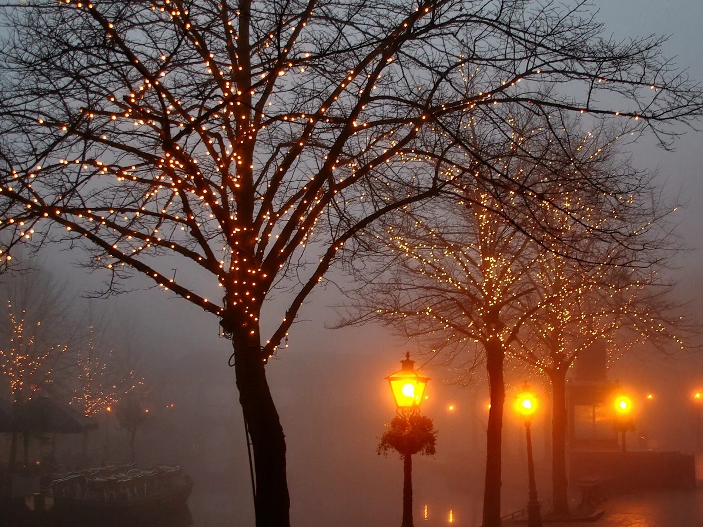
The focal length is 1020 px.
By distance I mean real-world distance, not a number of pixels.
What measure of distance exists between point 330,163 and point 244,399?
2842 millimetres

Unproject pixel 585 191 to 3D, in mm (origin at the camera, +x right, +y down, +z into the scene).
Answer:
(2744, -844, 11864)

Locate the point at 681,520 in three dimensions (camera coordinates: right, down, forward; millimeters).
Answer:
(8401, 6539, 26075)

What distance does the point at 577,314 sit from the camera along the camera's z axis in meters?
27.0

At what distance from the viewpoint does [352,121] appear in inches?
441

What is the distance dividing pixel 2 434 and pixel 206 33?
143ft

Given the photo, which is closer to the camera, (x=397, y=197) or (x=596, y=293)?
(x=397, y=197)

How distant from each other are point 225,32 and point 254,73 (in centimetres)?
64

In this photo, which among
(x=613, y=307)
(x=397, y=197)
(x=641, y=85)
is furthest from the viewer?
(x=613, y=307)

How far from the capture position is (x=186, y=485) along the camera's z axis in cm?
4262

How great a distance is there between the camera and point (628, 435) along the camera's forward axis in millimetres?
57637

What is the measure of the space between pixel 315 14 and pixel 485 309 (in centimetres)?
1151

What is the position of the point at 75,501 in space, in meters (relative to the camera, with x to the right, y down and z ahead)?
(-9.32, 8.04, 34.84)

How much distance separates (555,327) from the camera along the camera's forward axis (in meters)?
26.9

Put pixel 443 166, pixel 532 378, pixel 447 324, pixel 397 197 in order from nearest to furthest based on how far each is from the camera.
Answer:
pixel 397 197, pixel 443 166, pixel 447 324, pixel 532 378

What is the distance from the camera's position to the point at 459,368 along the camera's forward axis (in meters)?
38.2

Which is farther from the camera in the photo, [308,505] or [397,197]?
[308,505]

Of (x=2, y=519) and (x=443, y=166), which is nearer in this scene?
(x=443, y=166)

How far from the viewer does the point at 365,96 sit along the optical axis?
1117 centimetres

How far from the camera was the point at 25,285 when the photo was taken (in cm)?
5080

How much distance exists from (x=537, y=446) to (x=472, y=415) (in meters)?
6.91

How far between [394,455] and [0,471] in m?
41.1

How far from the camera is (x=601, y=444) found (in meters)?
43.1
